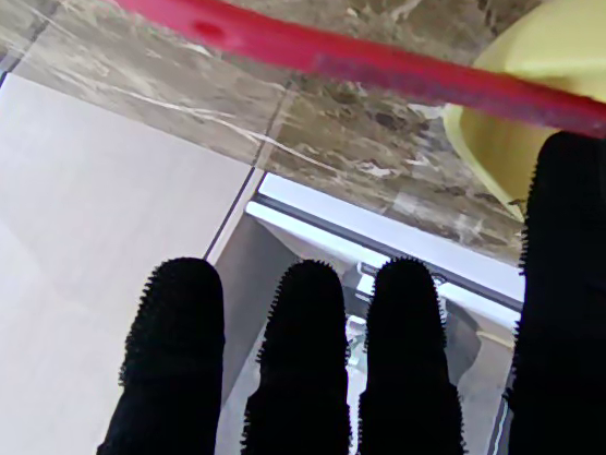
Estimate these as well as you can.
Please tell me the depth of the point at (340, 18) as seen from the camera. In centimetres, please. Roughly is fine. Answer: 17 centimetres
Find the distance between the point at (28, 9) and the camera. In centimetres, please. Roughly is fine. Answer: 31 centimetres
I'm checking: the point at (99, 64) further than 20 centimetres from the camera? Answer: yes
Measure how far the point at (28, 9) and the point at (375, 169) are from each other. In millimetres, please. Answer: 178 millimetres
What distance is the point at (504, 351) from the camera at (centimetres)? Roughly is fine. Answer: 43 centimetres
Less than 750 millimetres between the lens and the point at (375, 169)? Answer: yes
